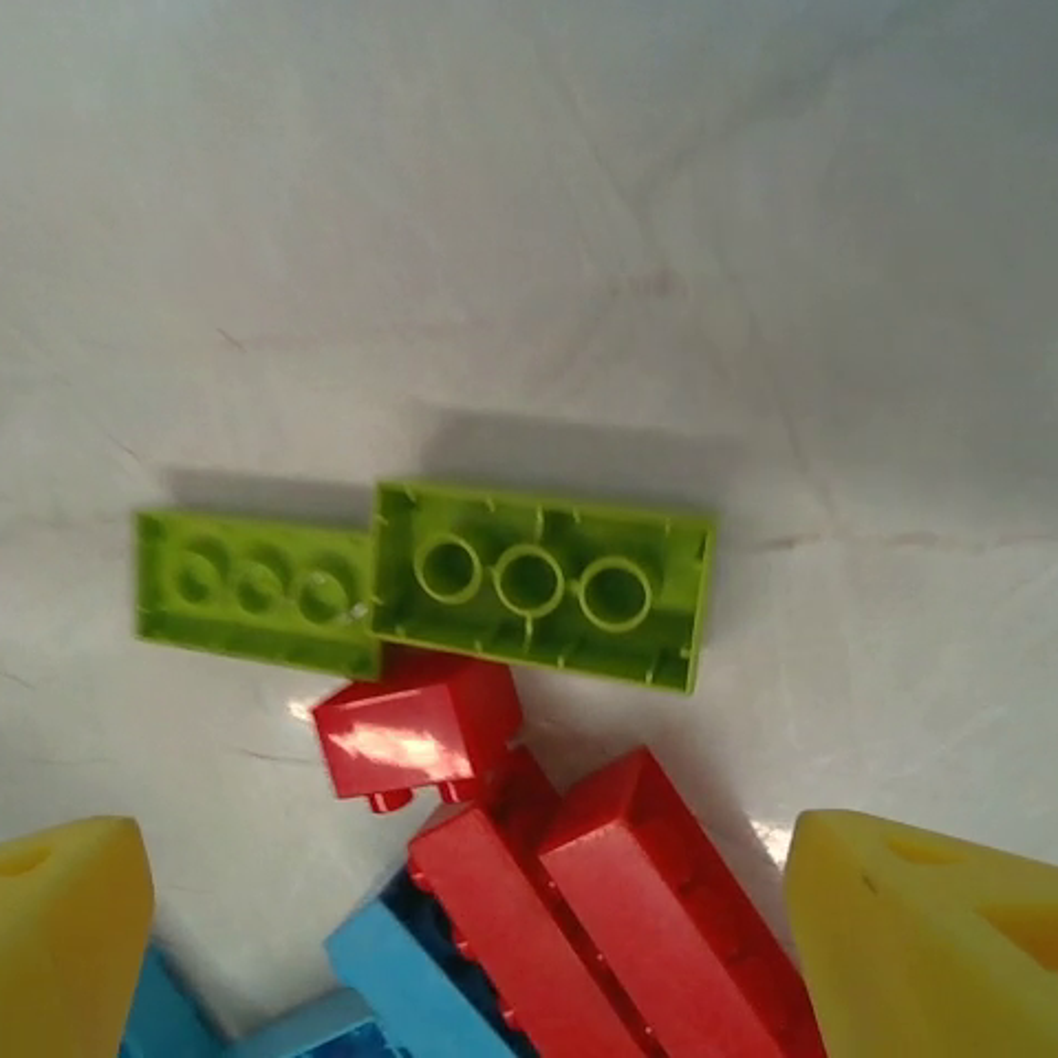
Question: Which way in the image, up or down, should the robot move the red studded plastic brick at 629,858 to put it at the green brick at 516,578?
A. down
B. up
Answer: B

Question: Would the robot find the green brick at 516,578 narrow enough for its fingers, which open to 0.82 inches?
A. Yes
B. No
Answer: B

